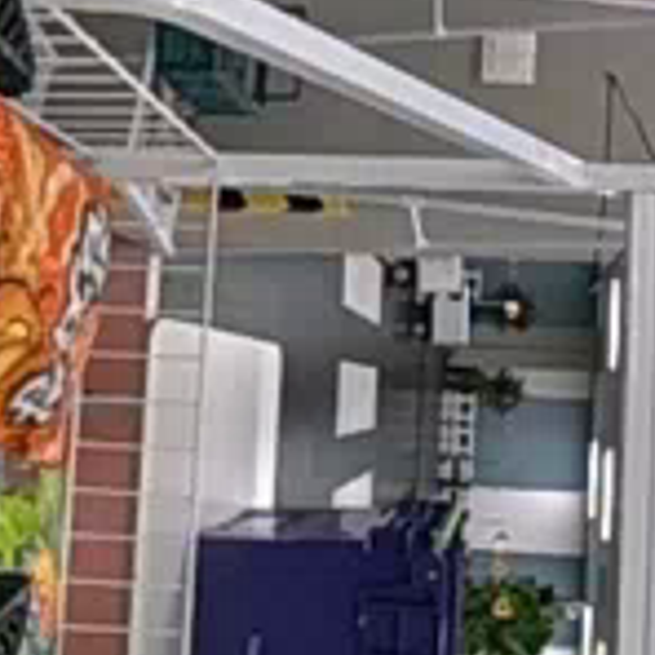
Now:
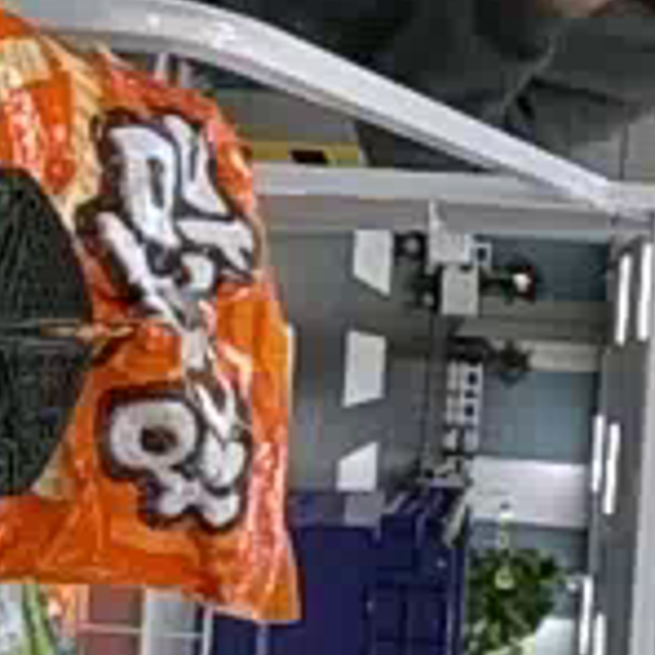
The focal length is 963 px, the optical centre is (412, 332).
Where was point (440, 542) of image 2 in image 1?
[431, 553]
